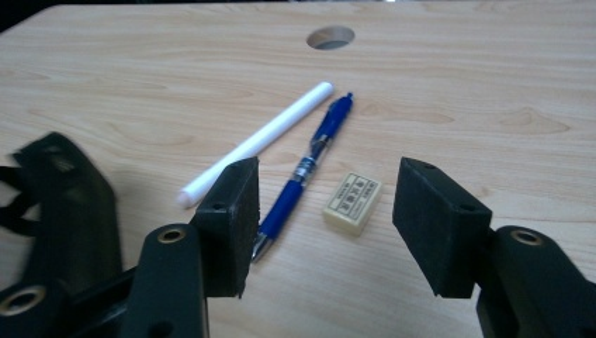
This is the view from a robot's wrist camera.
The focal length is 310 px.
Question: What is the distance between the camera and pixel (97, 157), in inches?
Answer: 9.9 inches

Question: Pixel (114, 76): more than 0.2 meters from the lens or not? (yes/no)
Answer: Yes

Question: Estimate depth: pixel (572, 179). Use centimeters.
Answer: 17.0 centimeters

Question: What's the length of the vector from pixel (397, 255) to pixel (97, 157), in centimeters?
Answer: 24.2 centimeters

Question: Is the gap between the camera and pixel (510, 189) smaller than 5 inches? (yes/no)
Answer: No

